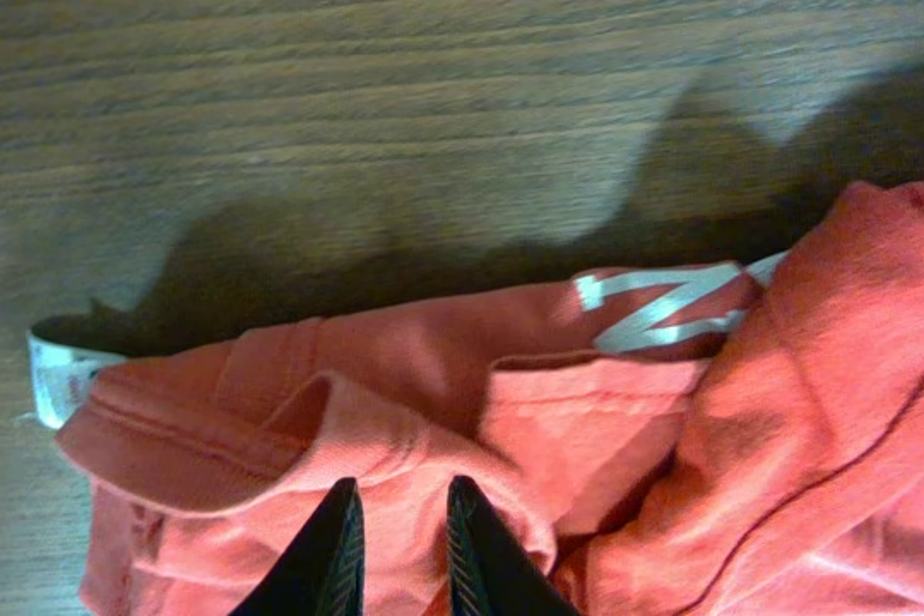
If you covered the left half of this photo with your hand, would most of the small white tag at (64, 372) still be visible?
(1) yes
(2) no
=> (2)
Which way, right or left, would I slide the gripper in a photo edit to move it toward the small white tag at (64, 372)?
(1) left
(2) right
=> (1)
